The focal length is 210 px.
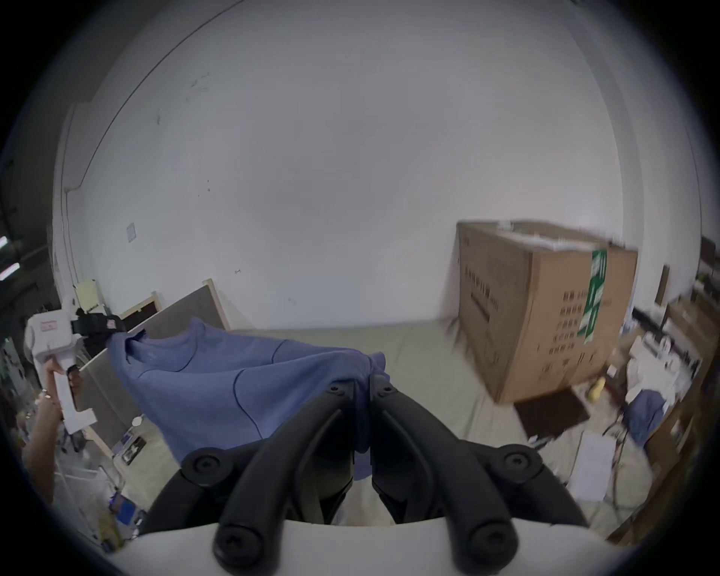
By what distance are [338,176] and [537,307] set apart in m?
0.915

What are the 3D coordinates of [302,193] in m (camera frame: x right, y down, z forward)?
(-0.277, -0.463, 0.951)

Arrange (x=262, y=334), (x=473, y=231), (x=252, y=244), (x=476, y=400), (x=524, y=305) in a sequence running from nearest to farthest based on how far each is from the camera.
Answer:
1. (x=524, y=305)
2. (x=476, y=400)
3. (x=473, y=231)
4. (x=252, y=244)
5. (x=262, y=334)

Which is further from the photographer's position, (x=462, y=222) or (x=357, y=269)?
(x=357, y=269)

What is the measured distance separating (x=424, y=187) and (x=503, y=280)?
0.552m

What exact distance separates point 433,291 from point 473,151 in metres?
0.706

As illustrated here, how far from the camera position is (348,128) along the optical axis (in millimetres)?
797

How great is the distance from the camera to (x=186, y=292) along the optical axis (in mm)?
1373

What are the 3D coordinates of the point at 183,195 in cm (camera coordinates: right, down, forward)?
(-122.7, -65.0, 105.8)

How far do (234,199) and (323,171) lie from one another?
1.828 ft

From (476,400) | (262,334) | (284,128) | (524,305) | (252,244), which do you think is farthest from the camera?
(262,334)

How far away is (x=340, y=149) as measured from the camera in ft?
2.765

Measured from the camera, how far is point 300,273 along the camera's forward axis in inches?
43.90

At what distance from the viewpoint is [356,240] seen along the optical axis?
997 mm

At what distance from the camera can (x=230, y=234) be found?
1106 mm

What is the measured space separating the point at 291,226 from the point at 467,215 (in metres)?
0.854

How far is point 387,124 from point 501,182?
1.916 ft

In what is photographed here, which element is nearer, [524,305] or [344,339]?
[524,305]

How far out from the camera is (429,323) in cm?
106.0

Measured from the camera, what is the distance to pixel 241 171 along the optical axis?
94.6 cm

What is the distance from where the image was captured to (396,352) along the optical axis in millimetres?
888

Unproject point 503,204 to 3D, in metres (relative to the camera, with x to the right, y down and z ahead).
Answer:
(0.671, -0.389, 0.800)

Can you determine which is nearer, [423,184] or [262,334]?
[423,184]
